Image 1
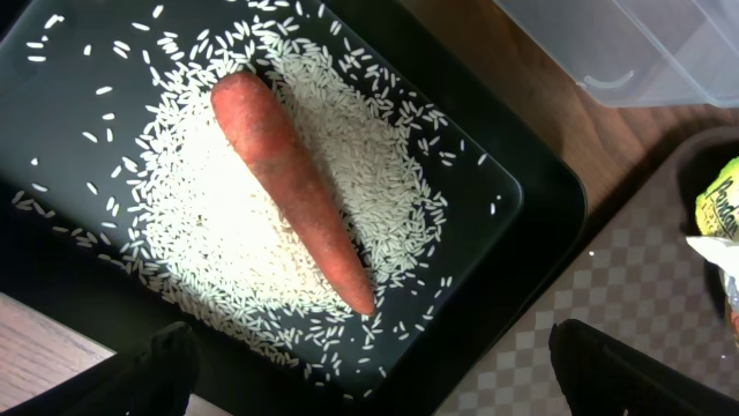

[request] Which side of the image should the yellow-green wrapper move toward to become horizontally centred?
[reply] Left
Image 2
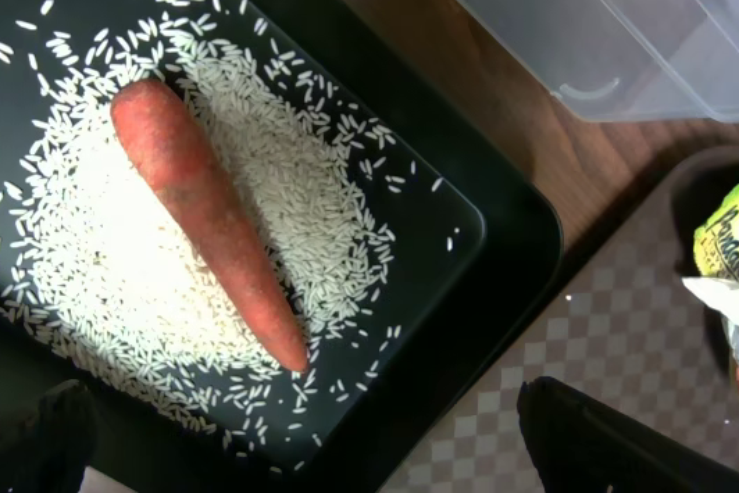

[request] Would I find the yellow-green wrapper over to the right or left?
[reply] Right
